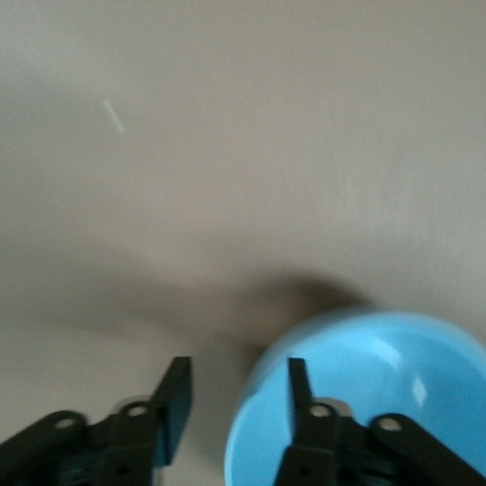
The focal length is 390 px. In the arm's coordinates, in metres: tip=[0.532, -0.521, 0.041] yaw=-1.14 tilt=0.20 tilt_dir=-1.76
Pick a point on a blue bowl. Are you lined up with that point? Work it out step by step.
Blue bowl: at (411, 365)
Going straight down, the gripper lands at: (228, 346)
Error right in the picture: about 0.098 m
Error up in the picture: about -0.013 m
Picture right, in the arm's axes = (cos(yaw), sin(yaw)) = (cos(-1.14), sin(-1.14)) = (0.418, -0.909)
Picture up, in the arm's axes = (-sin(yaw), cos(yaw)) = (0.909, 0.418)
Move = error right * picture right + error up * picture up = 0.098 * (0.418, -0.909) + (-0.013) * (0.909, 0.418) = (0.029, -0.095) m
Target = tip + move = (0.532, -0.521) + (0.029, -0.095) = (0.561, -0.616) m
Distance to move = sqrt(0.029^2 + (-0.095)^2) = 0.099 m
Lined up (within 0.02 m)? 0.099 >= 0.02, so no
